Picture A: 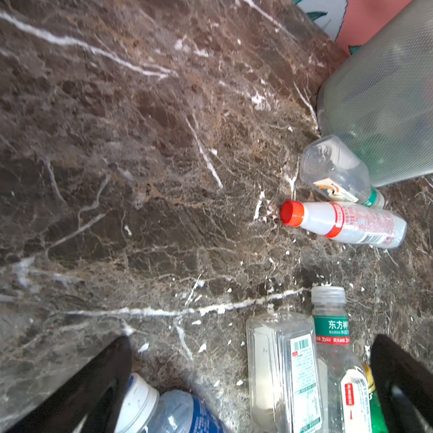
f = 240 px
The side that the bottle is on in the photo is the right.
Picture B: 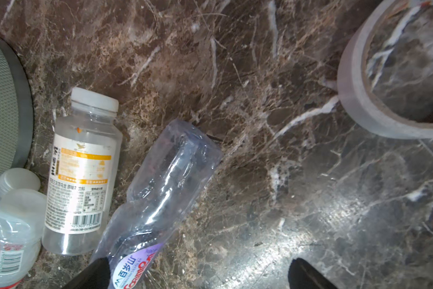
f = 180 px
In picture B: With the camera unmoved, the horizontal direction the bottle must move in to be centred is right.
